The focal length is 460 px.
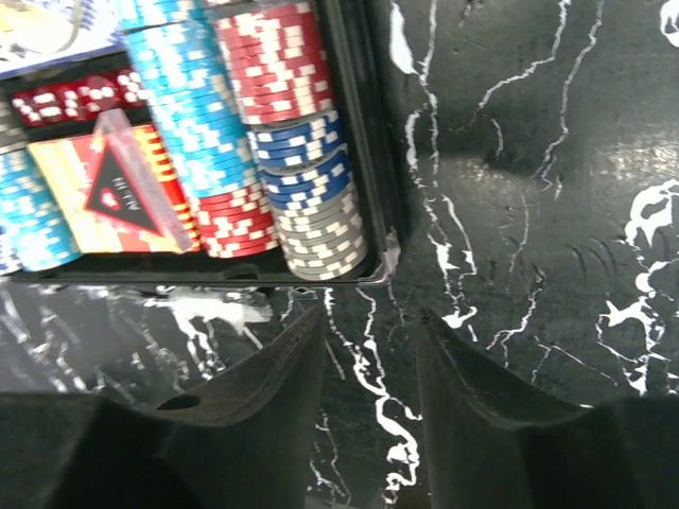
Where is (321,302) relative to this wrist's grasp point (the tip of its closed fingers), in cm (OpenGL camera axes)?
(-1.4, -1.0, -12.6)

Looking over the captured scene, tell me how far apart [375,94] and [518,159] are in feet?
0.219

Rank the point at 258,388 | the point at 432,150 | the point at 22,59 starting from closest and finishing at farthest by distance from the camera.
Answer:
the point at 258,388 → the point at 432,150 → the point at 22,59

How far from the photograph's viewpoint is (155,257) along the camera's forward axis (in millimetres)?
262

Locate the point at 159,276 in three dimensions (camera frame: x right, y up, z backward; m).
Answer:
(-0.096, -0.012, -0.255)

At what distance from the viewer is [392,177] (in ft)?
0.666

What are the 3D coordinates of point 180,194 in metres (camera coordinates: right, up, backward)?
(-0.077, 0.029, -0.232)

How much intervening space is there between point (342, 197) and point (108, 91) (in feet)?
0.411

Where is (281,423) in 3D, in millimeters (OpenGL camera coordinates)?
(-10, -31, -84)

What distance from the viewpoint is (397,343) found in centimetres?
26.8

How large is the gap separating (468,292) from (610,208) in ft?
0.256

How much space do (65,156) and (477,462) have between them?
0.262 m

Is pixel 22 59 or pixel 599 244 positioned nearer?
pixel 599 244

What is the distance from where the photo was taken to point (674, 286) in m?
0.191

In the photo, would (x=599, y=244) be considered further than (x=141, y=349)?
No

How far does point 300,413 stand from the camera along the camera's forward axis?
10.5 cm

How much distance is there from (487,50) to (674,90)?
7.0 centimetres

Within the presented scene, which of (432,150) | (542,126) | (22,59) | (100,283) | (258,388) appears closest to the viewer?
(258,388)

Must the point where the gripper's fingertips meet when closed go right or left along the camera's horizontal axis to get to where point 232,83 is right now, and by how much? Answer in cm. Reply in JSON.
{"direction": "left", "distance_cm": 4.4}

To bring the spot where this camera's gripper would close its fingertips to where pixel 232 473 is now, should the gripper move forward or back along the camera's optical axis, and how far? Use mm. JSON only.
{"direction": "back", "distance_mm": 92}

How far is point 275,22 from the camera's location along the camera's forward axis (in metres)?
0.160

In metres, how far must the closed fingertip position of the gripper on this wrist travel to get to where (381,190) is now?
0.064

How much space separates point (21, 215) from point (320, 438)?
9.44 inches

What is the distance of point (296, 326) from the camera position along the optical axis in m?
0.122

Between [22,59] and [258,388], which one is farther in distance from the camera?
[22,59]

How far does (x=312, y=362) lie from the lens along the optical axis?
0.123m

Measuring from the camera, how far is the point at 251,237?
21.5cm
